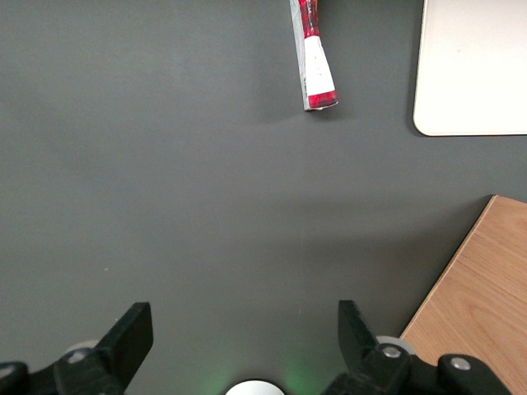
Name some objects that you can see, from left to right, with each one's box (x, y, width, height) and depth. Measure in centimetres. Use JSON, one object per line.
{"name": "red and white packet", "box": [290, 0, 48, 111], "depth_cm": 44.1}
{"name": "light wooden board", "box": [402, 196, 125, 198], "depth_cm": 50.9}

